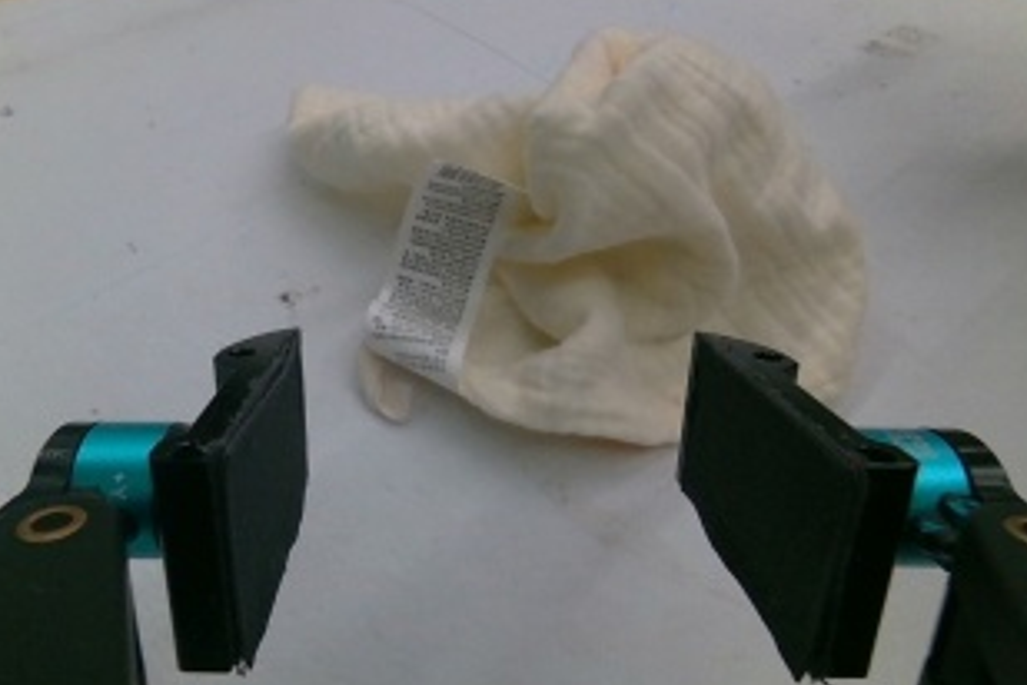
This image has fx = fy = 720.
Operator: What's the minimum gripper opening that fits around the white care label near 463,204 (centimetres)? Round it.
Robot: Best guess: 3 cm.
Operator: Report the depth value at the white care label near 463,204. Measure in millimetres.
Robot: Roughly 199 mm from the viewpoint.
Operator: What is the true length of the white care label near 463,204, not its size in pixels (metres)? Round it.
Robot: That's around 0.06 m.
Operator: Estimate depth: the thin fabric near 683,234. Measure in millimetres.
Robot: The depth is 191 mm.
